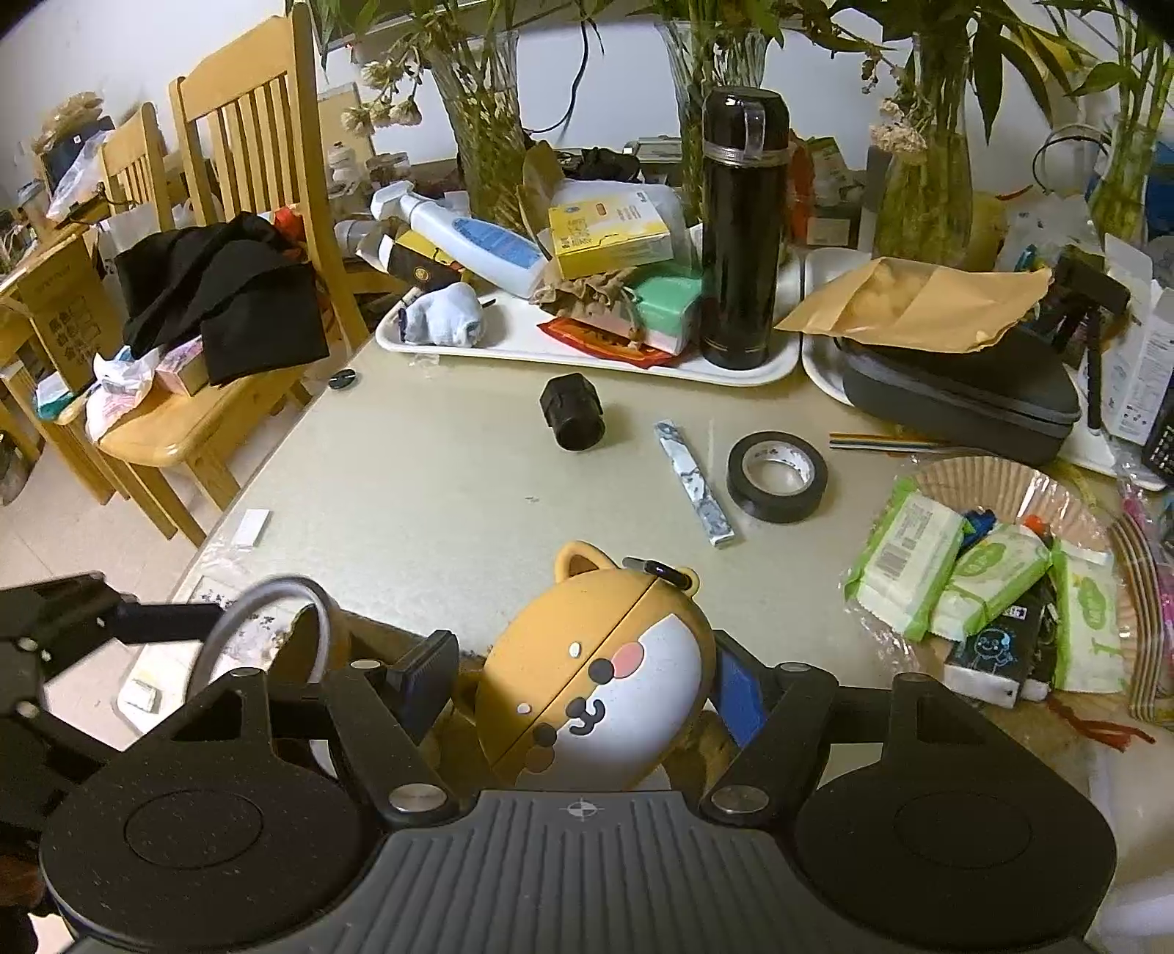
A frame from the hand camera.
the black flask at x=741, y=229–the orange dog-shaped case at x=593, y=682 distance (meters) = 0.36
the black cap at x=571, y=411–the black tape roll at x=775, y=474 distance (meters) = 0.16
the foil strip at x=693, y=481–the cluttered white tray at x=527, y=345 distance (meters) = 0.23
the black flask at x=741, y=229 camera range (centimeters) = 36
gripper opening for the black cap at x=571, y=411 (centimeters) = 4
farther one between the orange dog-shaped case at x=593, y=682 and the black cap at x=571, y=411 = black cap
